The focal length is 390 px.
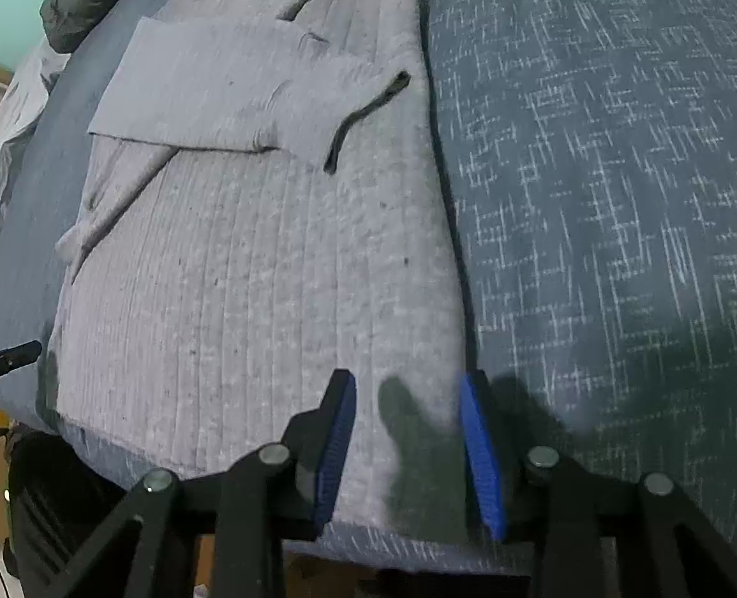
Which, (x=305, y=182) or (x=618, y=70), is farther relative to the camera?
(x=305, y=182)

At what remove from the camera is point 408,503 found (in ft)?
0.414

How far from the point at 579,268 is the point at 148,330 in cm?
26.3

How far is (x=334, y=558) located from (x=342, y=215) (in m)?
0.164

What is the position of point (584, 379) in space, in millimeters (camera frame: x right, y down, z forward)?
(71, 28, 114)

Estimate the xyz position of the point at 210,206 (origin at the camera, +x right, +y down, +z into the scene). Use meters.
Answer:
(-0.105, -0.060, 0.239)

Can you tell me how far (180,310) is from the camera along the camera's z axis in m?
0.230

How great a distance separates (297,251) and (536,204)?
4.43 inches

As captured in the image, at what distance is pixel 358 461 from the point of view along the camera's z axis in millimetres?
143

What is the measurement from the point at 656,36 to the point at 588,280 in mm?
138

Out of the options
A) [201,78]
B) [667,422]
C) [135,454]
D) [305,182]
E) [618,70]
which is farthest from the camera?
[201,78]

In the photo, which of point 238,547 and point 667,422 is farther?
point 667,422

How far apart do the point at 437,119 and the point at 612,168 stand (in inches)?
3.51

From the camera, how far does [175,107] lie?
29.3 cm

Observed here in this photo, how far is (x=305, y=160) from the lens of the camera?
0.650 feet

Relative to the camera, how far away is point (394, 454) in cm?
13.5

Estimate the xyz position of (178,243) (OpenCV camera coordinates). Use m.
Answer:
(-0.134, -0.037, 0.250)

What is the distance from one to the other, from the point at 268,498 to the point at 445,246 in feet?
0.366

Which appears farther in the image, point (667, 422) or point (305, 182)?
point (305, 182)

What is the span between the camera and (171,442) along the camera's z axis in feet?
0.686

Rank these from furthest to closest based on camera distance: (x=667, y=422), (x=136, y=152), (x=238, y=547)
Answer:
(x=136, y=152)
(x=667, y=422)
(x=238, y=547)

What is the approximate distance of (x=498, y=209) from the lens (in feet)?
0.476

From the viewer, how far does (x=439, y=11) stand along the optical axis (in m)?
0.200
